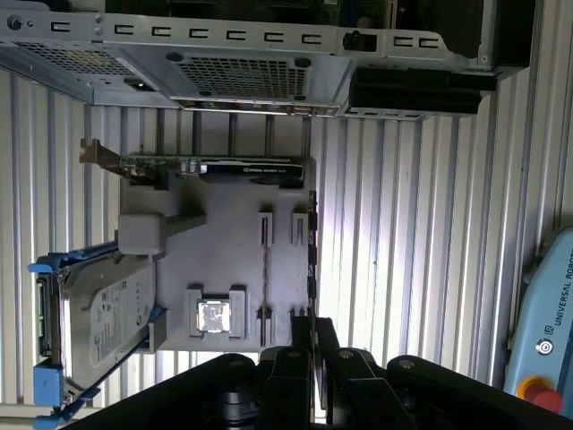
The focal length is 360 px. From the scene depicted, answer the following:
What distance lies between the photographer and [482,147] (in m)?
0.38

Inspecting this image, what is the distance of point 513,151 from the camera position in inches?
14.97

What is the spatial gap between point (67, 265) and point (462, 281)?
380 mm

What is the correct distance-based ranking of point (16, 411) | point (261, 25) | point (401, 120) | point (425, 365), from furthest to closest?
point (16, 411) > point (401, 120) > point (261, 25) > point (425, 365)

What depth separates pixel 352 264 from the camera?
38.9 cm

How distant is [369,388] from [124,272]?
0.28 m

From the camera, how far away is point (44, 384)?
23.6cm

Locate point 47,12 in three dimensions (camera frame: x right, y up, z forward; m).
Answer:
(-0.141, 0.121, 0.206)

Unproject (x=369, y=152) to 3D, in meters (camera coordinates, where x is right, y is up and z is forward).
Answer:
(0.088, 0.070, 0.378)

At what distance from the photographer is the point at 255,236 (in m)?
0.38

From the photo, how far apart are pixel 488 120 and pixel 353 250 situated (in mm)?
201

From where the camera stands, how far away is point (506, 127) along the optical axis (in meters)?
0.38

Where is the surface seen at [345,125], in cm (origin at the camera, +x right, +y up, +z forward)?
(6.2, 9.8, 37.5)

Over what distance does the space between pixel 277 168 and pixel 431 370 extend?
21.9 centimetres

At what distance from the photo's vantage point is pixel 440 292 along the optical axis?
0.39 m

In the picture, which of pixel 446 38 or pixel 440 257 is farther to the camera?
pixel 440 257

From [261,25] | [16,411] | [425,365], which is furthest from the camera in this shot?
[16,411]

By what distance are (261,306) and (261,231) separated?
0.09 metres

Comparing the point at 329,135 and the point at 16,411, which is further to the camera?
the point at 16,411

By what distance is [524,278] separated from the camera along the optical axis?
37.9cm

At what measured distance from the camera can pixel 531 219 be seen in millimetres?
386

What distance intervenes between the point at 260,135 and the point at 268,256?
0.13 m
